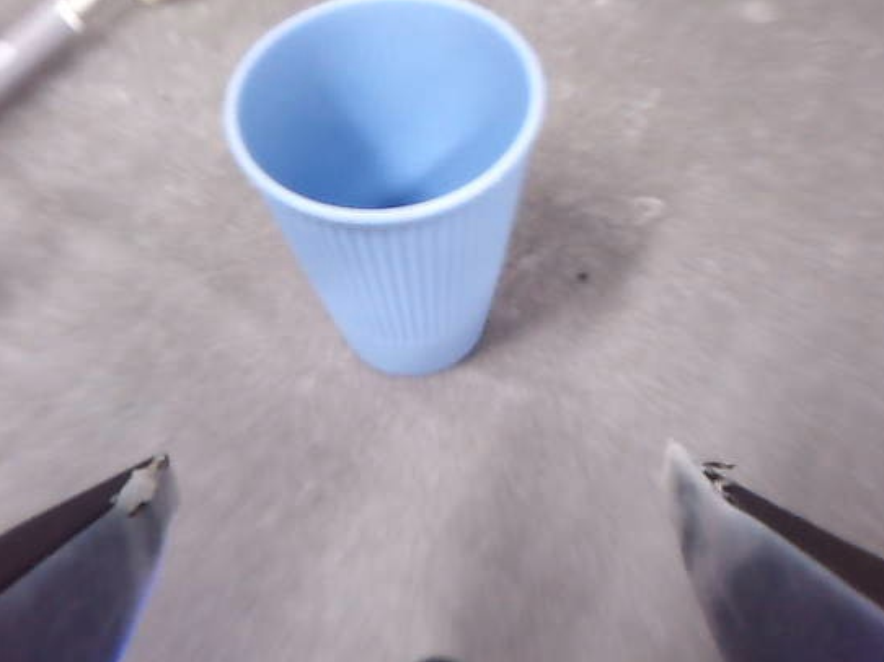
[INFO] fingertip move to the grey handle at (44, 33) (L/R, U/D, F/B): 0.18 m left, then 0.08 m up, then 0.27 m forward
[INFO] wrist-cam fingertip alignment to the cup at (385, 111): 0.01 m left, then 0.05 m up
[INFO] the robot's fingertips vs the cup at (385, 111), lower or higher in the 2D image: lower
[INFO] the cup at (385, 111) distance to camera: 0.23 m
